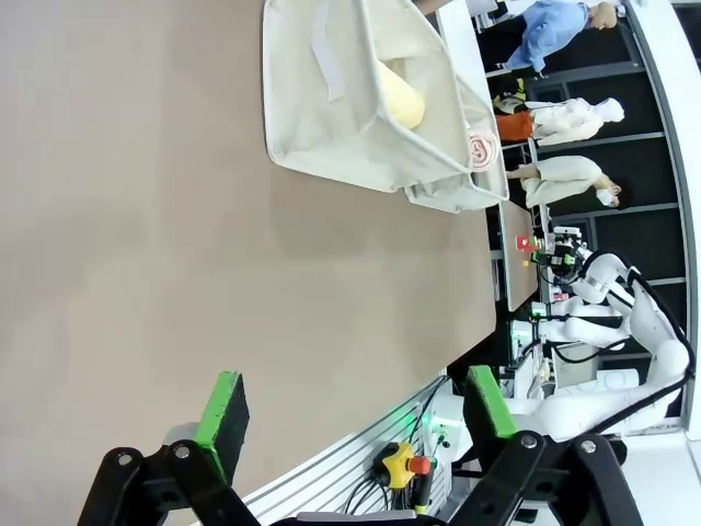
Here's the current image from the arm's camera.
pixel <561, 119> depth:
2.65 m
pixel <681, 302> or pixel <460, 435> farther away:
pixel <681, 302>
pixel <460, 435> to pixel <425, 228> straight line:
0.58 m
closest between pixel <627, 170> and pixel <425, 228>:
pixel <425, 228>
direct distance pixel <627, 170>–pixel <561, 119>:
1.79 m
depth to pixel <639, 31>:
3.13 m
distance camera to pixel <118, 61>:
0.25 m
